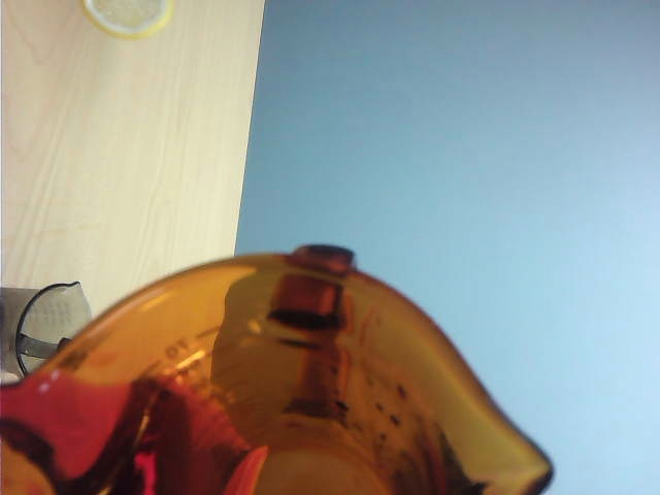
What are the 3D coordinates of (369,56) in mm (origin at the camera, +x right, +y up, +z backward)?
(51, 284, -705)

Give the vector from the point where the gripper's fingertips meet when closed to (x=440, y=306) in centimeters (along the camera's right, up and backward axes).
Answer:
(14.5, -4.2, -51.1)

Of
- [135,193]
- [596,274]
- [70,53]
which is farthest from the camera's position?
[596,274]

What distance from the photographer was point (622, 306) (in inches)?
22.18

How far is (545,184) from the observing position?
609mm

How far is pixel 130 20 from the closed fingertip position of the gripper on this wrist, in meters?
0.275

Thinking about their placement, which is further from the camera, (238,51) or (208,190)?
(238,51)

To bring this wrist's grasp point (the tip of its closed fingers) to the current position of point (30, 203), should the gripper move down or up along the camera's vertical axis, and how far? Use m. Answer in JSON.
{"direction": "up", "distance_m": 0.067}

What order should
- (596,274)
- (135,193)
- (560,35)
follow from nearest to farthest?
1. (135,193)
2. (596,274)
3. (560,35)

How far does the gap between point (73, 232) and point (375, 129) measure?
0.433m

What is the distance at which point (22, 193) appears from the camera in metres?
0.324

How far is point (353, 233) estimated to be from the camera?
2.138 feet

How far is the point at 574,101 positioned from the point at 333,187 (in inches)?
13.35

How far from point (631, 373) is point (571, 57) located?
41.3 cm

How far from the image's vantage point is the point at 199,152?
0.570 m

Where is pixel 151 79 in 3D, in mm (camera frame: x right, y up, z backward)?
(-183, 164, -467)

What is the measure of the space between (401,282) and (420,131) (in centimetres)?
21.5

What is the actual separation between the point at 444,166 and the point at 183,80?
349 mm

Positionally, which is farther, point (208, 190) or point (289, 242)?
point (289, 242)

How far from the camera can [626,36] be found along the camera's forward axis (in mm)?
624

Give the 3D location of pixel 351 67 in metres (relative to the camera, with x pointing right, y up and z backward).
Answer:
(0.023, 0.268, -0.707)

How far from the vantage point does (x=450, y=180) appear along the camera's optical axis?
638 mm

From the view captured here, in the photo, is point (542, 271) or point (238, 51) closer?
point (542, 271)

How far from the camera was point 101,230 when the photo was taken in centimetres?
40.4

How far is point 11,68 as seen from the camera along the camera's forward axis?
0.311 meters

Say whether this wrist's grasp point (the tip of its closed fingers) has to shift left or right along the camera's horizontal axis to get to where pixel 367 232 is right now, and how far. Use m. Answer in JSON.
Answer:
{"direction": "right", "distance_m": 0.053}

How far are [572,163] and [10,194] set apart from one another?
60.2 cm
